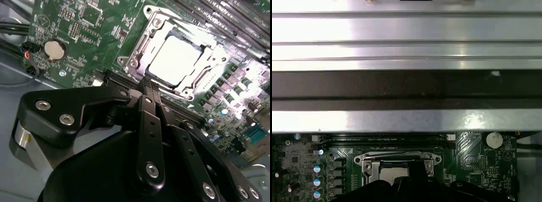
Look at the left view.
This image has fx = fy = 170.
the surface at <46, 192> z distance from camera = 5.1 cm
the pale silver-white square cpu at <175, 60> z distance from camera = 17.1 cm
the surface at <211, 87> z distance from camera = 19.5 cm
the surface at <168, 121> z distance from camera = 10.9 cm
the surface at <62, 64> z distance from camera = 18.6 cm
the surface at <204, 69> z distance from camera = 17.9 cm
